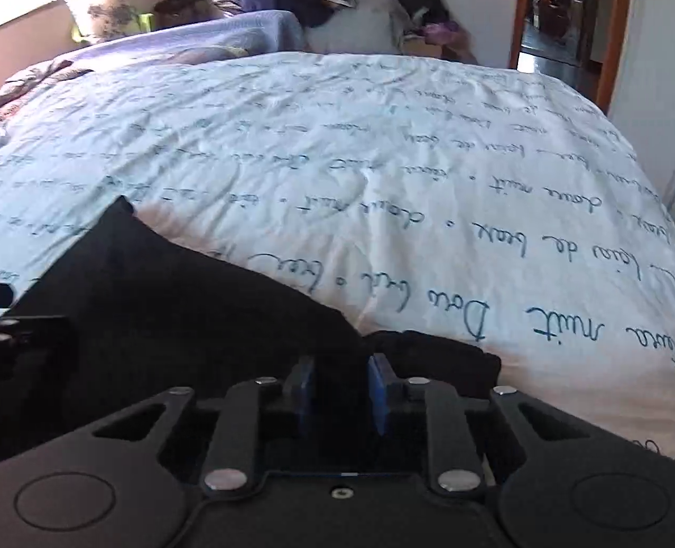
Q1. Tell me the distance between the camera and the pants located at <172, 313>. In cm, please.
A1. 19.1 cm

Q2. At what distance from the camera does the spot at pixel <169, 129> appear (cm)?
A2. 42.9 cm

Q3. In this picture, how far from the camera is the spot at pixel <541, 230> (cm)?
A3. 24.0 cm

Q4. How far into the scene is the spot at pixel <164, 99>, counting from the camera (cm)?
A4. 52.8 cm

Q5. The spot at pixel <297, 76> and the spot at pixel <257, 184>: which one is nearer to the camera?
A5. The spot at pixel <257, 184>

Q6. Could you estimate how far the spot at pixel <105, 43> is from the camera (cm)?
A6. 133.9 cm

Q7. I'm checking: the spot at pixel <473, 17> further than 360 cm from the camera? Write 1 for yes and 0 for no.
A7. 0

